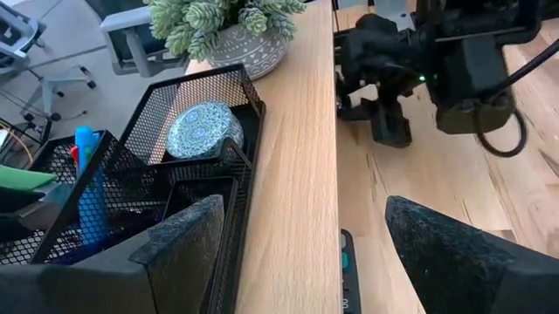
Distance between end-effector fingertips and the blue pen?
12.7 cm.
